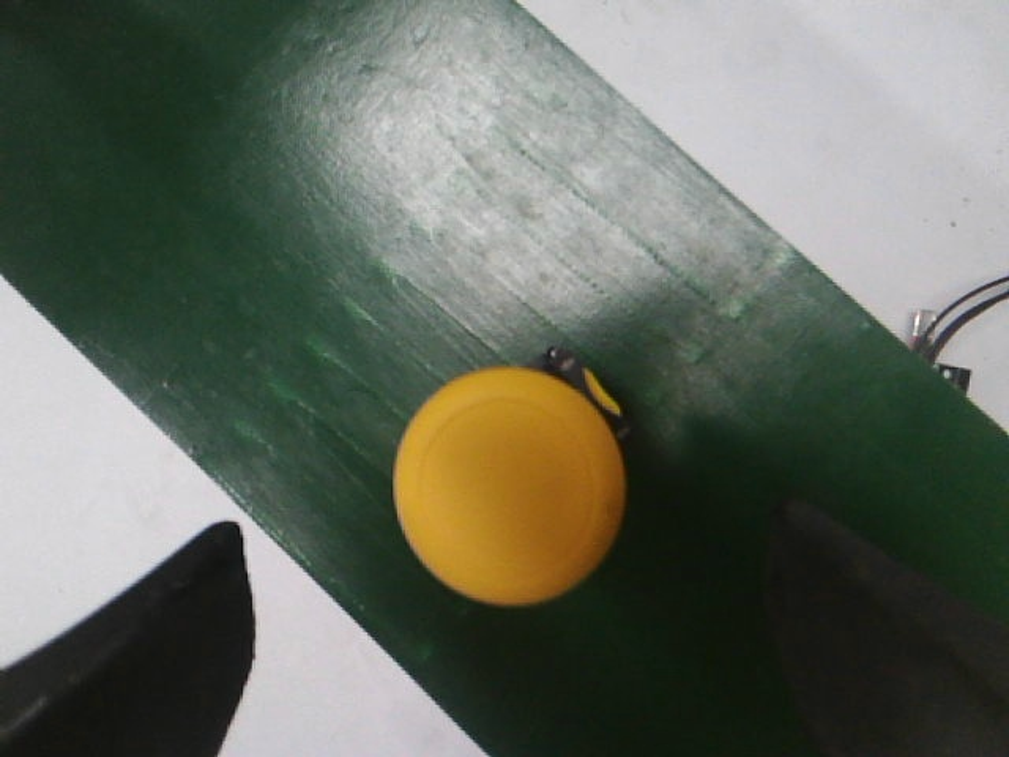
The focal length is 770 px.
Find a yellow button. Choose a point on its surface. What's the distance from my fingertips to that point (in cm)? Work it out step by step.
Where the fingertips would meet: pixel (514, 571), depth ≈ 11.7 cm
Yellow button: pixel (510, 484), depth ≈ 13.0 cm
Forward = object depth - fingertip depth = 13.0 - 11.7 = 1.3 cm
Right of the fingertips ≈ -0.1 cm
Down from the fingertips ≈ -1.1 cm
Distance = √(forward² + right² + down²) = √(1.3² + (-0.1)² + (-1.1)²) = 1.7 cm
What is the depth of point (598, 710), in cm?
19.1
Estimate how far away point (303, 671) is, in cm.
27.4
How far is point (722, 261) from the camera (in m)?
0.185
